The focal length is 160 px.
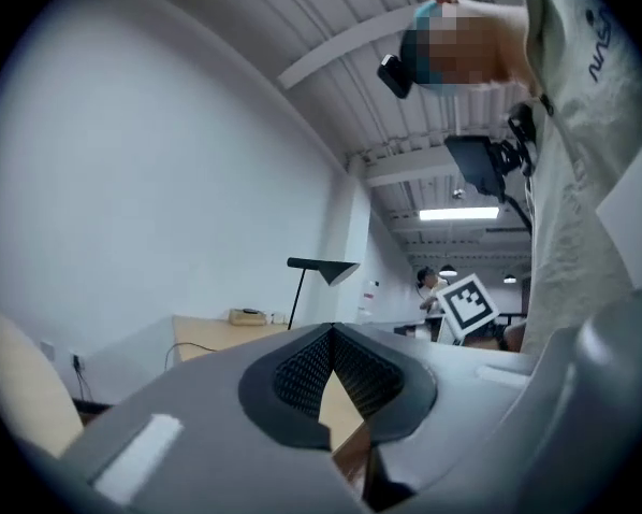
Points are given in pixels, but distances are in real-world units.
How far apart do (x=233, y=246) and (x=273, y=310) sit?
614 millimetres

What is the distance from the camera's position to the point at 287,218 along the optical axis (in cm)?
138.4

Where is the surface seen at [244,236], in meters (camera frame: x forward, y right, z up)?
(1.089, -0.544, 0.145)

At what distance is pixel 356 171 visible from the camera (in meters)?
1.95

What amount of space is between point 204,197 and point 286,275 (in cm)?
87.5

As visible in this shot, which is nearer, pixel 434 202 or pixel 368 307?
pixel 368 307

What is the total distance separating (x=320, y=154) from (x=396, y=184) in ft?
5.33

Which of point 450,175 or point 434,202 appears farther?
point 434,202

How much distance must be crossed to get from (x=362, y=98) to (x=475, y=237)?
14.512 ft

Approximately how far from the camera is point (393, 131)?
1573 mm

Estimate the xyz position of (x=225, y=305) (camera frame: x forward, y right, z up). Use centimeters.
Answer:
(100.2, -64.3, -33.6)

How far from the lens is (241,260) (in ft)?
3.56

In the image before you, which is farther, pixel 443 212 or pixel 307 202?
pixel 443 212

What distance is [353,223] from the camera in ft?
6.09

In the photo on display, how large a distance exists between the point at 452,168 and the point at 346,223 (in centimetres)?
149.9

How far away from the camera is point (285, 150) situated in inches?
50.39

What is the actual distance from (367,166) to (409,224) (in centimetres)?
205.9

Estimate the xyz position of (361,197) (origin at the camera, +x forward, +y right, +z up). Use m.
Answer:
(2.013, 0.528, 0.783)

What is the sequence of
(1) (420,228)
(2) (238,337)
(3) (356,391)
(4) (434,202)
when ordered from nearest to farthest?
(3) (356,391) < (2) (238,337) < (4) (434,202) < (1) (420,228)

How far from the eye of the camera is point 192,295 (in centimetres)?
83.3

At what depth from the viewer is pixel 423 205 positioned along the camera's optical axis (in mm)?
2968

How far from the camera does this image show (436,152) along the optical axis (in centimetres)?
154.7

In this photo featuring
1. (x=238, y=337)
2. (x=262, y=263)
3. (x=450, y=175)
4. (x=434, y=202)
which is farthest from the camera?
(x=434, y=202)
